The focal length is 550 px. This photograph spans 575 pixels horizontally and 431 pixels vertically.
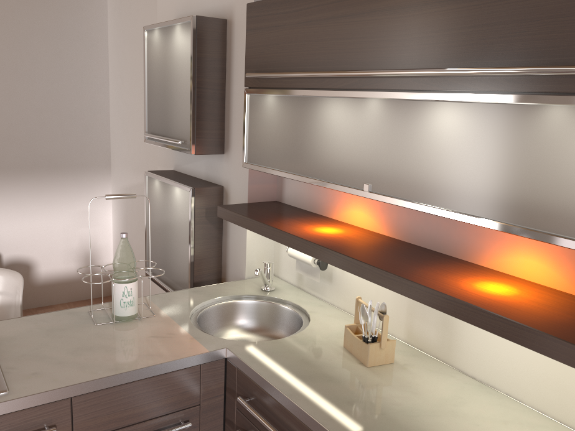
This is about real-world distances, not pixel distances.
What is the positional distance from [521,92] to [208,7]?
180 centimetres

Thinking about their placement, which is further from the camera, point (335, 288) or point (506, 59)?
point (335, 288)

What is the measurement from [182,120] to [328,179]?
3.57 ft

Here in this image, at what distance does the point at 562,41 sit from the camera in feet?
3.50

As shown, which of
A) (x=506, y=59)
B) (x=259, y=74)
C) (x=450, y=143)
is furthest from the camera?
(x=259, y=74)

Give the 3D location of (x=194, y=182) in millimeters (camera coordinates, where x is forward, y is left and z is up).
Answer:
(2671, 451, 160)

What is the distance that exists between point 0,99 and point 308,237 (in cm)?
311

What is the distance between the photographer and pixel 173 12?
114 inches

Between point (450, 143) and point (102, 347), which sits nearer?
point (450, 143)

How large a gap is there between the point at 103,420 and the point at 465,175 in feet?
4.01

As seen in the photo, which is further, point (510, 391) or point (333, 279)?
point (333, 279)

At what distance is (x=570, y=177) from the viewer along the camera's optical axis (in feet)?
3.56

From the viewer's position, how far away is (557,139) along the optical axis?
1098 millimetres

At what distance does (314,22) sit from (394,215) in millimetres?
692

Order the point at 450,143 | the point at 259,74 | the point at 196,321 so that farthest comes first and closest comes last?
1. the point at 196,321
2. the point at 259,74
3. the point at 450,143

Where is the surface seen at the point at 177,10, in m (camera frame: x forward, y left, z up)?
(2.86, 0.57, 1.07)

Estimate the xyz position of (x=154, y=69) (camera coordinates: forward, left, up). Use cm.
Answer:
(278, 67, 73)

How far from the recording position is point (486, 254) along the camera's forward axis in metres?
1.62

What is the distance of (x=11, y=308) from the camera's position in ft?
8.42

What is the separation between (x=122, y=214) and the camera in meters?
4.36

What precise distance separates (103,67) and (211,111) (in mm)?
2233

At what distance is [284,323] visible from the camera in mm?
2244

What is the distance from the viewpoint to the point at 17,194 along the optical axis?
13.6ft
